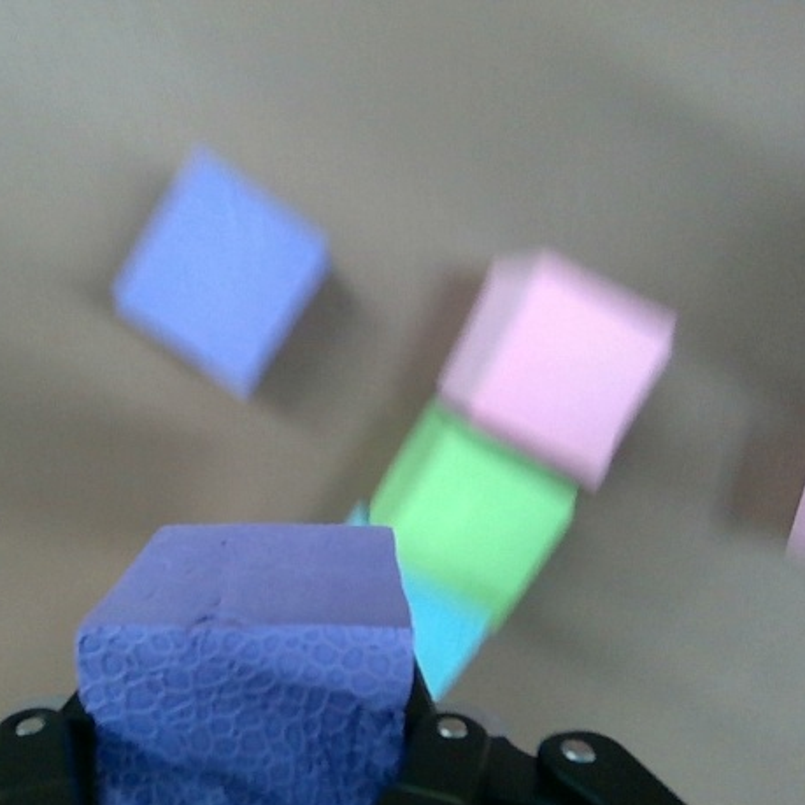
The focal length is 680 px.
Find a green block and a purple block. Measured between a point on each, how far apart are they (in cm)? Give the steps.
Green block: pixel (476, 516), depth ≈ 26.6 cm
Purple block: pixel (223, 270), depth ≈ 24.3 cm
Offset across the image ≈ 13.2 cm
Depth offset = 26.6 - 24.3 = 2.3 cm
Straight-line distance = √(offset across the image² + depth offset²) = √(13.2² + 2.3²) = 13.4 cm
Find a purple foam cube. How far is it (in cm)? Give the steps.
Position in the image: (246, 653)
Edge pixels: (79, 683), (411, 683)
Span in the image = 411 - 79 = 332 px
True span ≈ 5.6 cm
Depth = focal length · true span / span in the image = 680 · 5.6 / 332 = 11.5 cm
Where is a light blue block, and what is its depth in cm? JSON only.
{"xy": [453, 623], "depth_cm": 27.7}
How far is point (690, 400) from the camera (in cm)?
32.0
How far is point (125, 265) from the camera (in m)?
0.302
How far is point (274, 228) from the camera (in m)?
0.240
